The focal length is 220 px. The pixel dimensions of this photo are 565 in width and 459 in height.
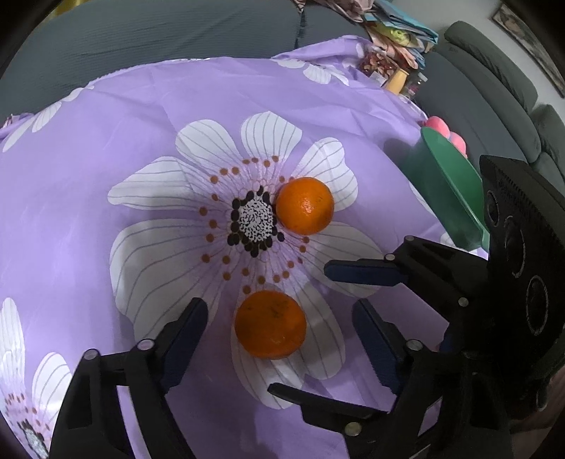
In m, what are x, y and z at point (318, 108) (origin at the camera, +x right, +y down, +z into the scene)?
(0.055, -0.199, 0.276)

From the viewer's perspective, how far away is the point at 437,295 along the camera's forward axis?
4.03 inches

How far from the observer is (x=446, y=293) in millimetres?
97

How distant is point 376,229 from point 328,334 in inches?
4.45

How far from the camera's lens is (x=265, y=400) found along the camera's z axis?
0.346 ft

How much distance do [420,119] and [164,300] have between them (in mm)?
844

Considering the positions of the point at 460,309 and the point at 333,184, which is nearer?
the point at 460,309

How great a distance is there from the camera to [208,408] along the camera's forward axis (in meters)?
0.087

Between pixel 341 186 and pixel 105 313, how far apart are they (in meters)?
0.223

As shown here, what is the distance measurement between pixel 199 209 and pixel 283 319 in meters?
0.087

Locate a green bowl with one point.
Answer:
[448, 176]

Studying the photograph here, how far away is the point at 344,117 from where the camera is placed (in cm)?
27.7

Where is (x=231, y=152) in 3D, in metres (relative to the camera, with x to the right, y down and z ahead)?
(-0.040, -0.071, 0.161)

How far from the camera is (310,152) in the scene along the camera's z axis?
0.186m

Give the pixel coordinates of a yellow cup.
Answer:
[397, 79]

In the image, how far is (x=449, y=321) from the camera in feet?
0.310

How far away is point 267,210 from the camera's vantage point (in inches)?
6.71

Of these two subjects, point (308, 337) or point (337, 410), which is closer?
point (337, 410)

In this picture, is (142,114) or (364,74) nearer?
(142,114)
